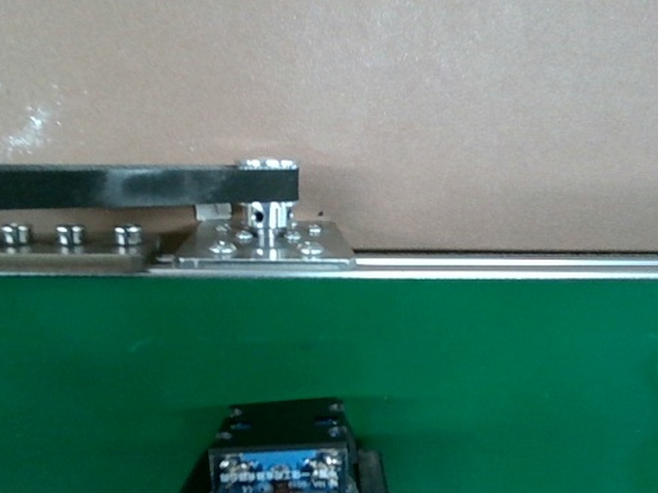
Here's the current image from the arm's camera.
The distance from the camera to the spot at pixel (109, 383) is 0.146 m.
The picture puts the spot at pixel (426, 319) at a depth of 0.151 m.
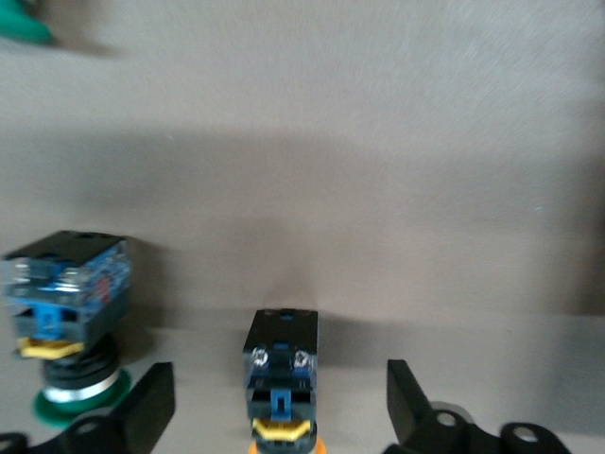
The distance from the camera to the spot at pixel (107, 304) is 0.155 m.
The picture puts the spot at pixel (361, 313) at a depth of 0.174 m.
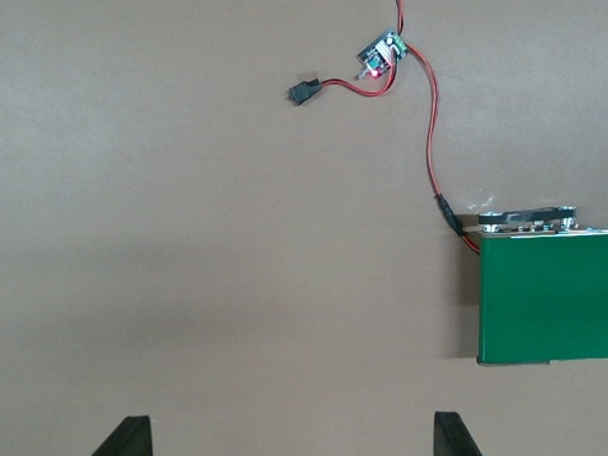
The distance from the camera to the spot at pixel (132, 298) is 0.621 m.
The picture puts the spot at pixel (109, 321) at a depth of 0.627 m.
